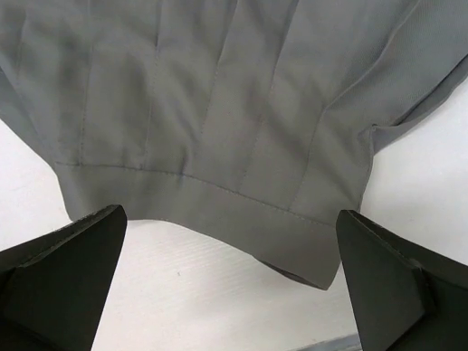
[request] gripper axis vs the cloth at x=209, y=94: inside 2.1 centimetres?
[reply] No.
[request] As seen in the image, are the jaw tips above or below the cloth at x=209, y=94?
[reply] Below.
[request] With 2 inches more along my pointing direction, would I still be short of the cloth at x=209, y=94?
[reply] Yes.
